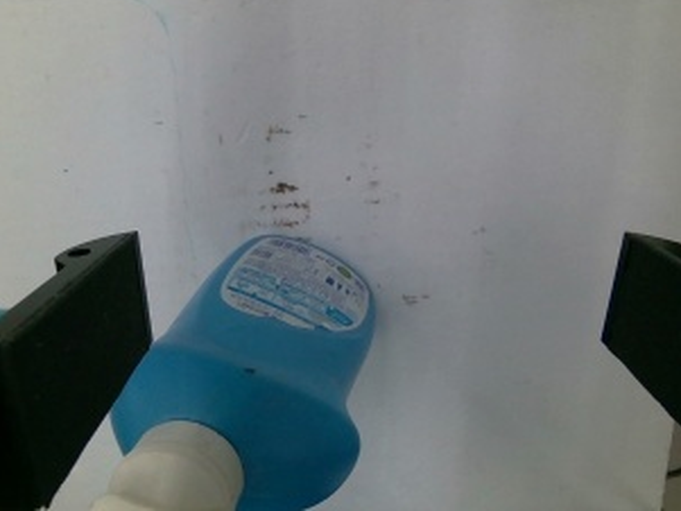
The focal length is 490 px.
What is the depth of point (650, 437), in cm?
30.7
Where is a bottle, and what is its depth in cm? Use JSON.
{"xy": [234, 394], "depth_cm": 14.5}
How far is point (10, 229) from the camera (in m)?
0.33
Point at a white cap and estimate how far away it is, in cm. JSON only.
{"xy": [177, 473], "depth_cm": 12.0}
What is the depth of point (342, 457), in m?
0.16
